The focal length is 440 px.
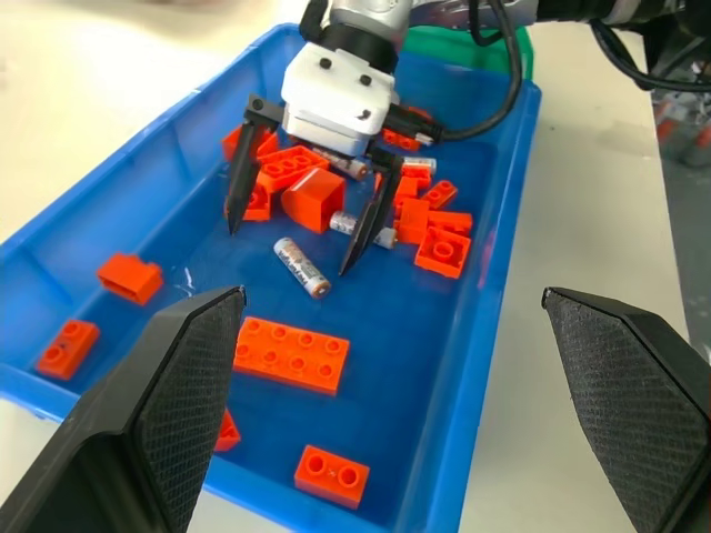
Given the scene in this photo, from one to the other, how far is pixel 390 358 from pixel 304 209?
112 mm

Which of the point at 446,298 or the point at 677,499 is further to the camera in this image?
the point at 446,298

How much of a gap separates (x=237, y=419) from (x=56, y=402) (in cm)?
7.9

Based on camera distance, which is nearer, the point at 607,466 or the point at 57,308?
the point at 607,466

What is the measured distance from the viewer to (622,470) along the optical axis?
7.3 cm

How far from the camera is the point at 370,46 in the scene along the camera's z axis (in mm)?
234

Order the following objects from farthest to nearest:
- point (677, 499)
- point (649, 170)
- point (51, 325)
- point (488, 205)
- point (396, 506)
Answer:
1. point (649, 170)
2. point (488, 205)
3. point (51, 325)
4. point (396, 506)
5. point (677, 499)

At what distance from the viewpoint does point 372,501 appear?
197 millimetres

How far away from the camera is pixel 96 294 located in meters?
0.253

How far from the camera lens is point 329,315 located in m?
0.258

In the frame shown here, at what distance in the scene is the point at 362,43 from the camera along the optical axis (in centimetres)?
23.3

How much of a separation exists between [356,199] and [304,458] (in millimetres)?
183

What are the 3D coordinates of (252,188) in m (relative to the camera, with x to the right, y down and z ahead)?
(-0.062, -0.050, 0.270)

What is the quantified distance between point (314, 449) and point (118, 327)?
0.132 meters

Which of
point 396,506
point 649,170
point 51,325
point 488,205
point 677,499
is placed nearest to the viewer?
point 677,499

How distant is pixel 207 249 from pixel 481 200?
196mm

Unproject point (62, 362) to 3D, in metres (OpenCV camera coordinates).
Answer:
(-0.147, 0.047, 0.220)

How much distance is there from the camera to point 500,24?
0.239 metres

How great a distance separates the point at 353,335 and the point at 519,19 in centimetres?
21.5

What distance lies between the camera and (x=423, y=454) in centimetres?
20.7

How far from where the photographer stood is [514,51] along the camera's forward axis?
0.779ft

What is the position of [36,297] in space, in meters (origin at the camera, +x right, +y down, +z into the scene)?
(-0.161, 0.014, 0.221)
